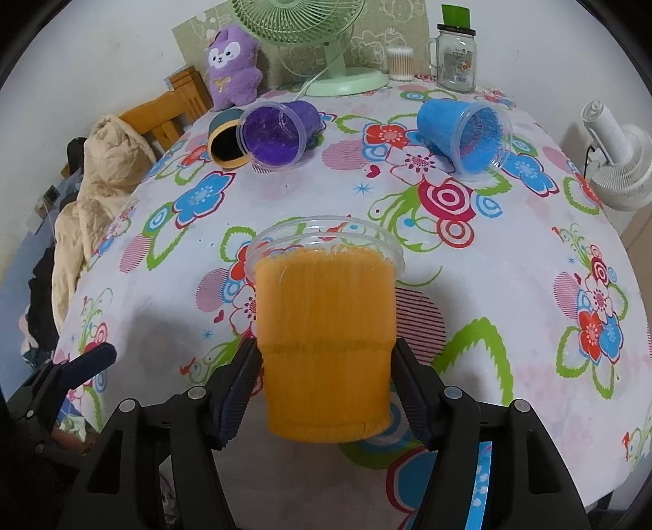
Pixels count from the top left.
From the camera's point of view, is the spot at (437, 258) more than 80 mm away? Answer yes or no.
Yes.
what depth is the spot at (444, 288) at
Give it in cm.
Approx. 14.6 cm.
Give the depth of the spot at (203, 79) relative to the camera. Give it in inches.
Approx. 17.9 in.
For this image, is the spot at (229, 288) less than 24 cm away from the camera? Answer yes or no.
Yes.
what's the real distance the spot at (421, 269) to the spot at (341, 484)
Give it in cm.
Approx. 13.9 cm.
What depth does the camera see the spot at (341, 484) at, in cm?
Approx. 10.0 cm.
